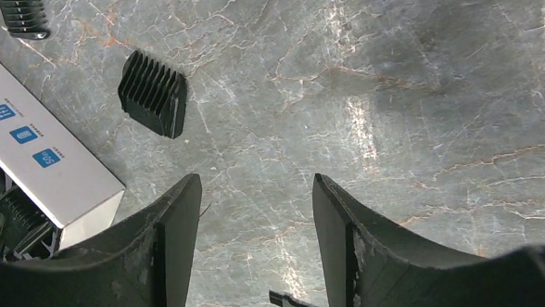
**Question:** Is a small rightward camera yaw a good way to centre the black comb guard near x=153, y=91?
**Answer:** No.

**Question:** Would you need to add to the black comb guard's x-coordinate to reach the centre's x?
**Answer:** Yes.

